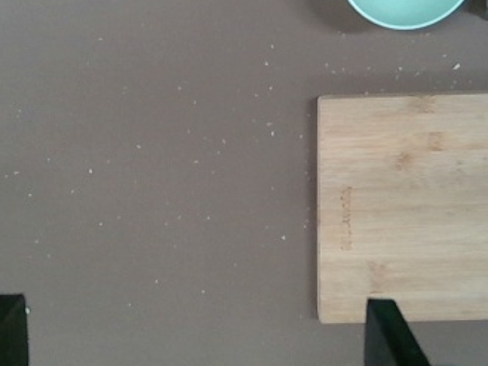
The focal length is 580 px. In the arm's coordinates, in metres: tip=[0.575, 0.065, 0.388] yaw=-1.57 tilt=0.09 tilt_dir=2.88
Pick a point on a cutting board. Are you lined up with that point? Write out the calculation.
Cutting board: pixel (438, 185)
Going straight down, the gripper lands at: (233, 83)
Gap right in the picture ≈ 0.196 m
Gap up in the picture ≈ -0.099 m
Picture right, in the arm's axes = (cos(yaw), sin(yaw)) = (cos(-1.57), sin(-1.57)) = (0.001, -1.000)
Picture up, in the arm's axes = (-sin(yaw), cos(yaw)) = (1.000, 0.001)
Move = gap right × picture right + gap up × picture up = 0.196 × (0.001, -1.000) + (-0.099) × (1.000, 0.001) = (-0.099, -0.196) m
New position = tip + move = (0.575, 0.065) + (-0.099, -0.196) = (0.476, -0.131) m
Length of the move = √((-0.099)² + (-0.196)²) = 0.220 m
Lined up (within 0.02 m)? 0.220 ≥ 0.02, so no
